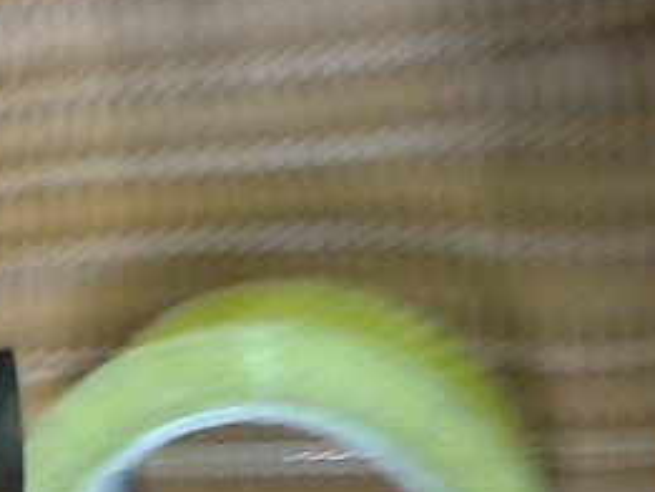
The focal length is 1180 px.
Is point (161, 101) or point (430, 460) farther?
point (161, 101)

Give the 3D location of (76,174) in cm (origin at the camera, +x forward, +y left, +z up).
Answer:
(27.1, 5.8, 1.7)

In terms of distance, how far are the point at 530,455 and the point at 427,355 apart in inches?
1.98

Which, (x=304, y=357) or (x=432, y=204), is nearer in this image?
(x=304, y=357)

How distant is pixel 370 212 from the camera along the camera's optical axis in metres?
0.27

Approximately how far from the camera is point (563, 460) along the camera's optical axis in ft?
0.90

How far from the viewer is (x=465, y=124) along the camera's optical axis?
0.26m

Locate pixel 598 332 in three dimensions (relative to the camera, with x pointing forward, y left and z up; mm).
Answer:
(267, -60, -19)

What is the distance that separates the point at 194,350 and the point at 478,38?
0.10 m

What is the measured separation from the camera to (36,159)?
27.1cm

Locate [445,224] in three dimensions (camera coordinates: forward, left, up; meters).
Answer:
(0.267, -0.026, 0.005)

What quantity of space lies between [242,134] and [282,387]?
0.232ft

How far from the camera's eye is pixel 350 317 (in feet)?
0.77

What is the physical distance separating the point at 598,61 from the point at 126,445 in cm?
12.9

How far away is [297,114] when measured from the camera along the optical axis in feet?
0.87

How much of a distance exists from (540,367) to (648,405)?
0.080 feet

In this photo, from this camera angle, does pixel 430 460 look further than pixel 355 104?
No

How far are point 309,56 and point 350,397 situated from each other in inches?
3.28

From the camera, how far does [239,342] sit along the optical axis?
0.22 meters

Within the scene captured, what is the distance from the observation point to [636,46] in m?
0.26

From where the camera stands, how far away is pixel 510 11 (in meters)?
0.26
